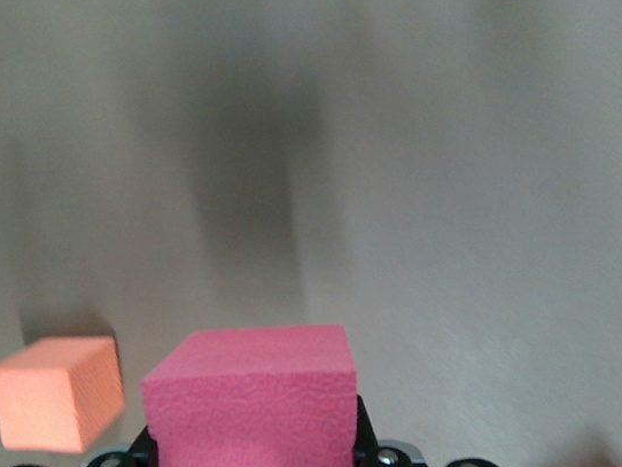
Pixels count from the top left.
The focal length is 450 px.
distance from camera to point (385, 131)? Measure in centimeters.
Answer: About 32.0 cm
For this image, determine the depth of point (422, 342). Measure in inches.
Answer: About 12.4 in
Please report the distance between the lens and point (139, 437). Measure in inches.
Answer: About 4.9 in
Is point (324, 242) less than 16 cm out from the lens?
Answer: No
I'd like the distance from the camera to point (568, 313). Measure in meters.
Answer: About 0.302 m
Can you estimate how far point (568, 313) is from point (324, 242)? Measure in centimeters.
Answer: About 17.2 cm
